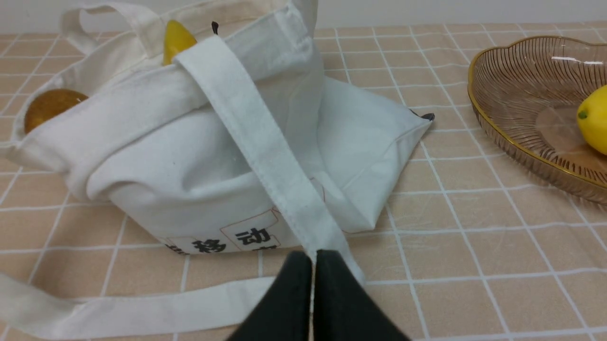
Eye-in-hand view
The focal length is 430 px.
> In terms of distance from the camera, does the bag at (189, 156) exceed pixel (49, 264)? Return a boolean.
False
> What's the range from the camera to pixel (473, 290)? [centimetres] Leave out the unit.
26.4
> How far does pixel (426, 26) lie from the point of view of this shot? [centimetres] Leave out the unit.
53.4
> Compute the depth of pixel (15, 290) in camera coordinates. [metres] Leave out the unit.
0.225
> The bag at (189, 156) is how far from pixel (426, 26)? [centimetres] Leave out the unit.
43.2
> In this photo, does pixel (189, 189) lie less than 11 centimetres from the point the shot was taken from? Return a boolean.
False
